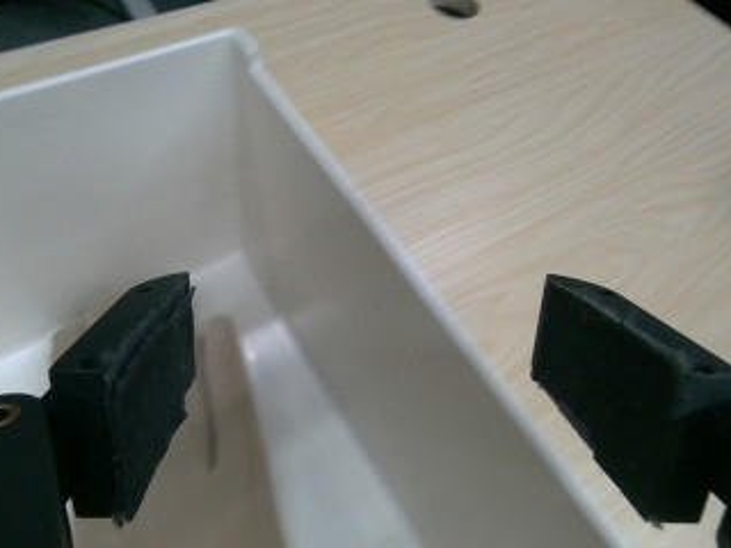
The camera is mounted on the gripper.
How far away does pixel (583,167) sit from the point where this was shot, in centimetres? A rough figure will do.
~39cm.
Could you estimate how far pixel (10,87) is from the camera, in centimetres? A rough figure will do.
~34cm.
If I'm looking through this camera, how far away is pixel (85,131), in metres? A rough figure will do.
~0.18m.
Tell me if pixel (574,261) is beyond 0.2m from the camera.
Yes.
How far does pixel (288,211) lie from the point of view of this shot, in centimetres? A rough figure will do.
~23cm.
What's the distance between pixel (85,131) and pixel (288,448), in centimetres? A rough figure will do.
~17cm.
